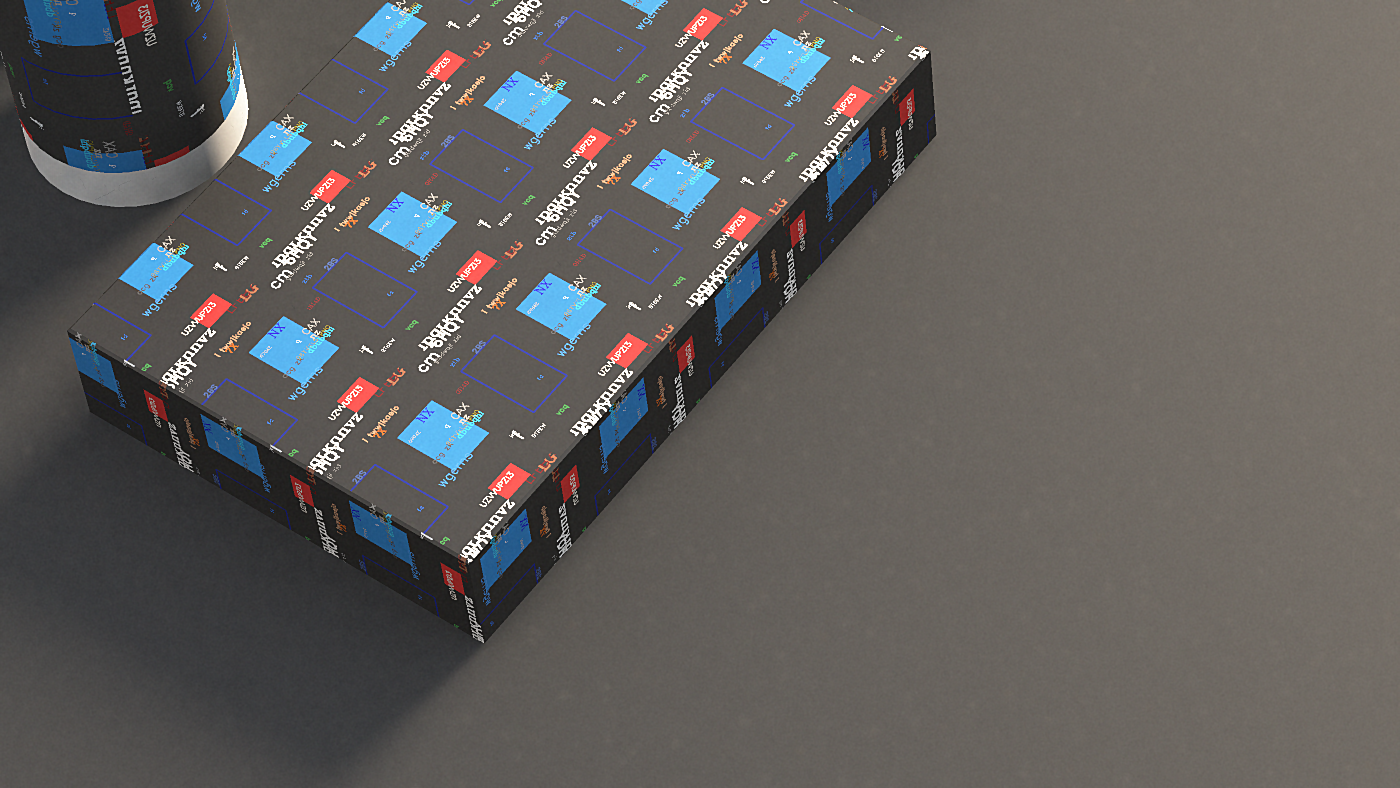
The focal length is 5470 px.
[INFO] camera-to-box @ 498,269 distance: 1.44 m
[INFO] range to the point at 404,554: 1.41 m
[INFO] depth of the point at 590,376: 1.42 m
